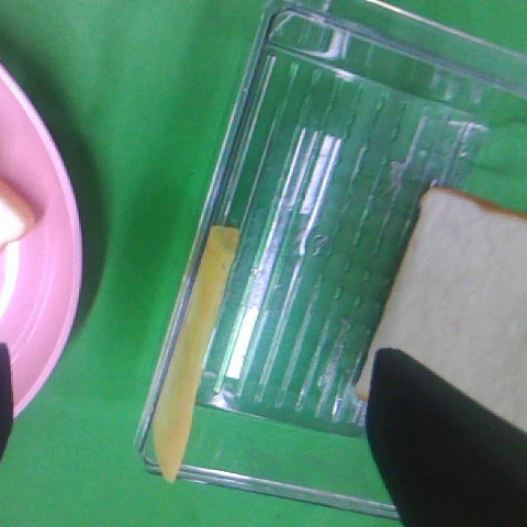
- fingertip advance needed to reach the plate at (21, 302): 104 millimeters.
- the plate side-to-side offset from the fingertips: 70 millimeters left.
